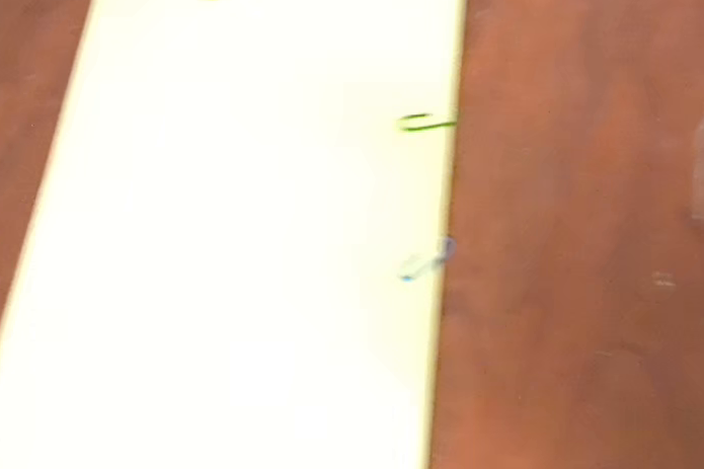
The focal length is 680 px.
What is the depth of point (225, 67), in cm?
26.6
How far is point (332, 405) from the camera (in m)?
0.226
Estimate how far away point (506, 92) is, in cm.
26.2
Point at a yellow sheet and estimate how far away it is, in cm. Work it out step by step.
Position in the image: (209, 385)
Edge pixels: (35, 209), (441, 252)
Size in pixels = √((441 - 35)² + (252 - 209)²) = 408 px
True size ≈ 14.8 cm
Depth = focal length · true size / size in pixels = 680 · 14.8 / 408 = 24.7 cm
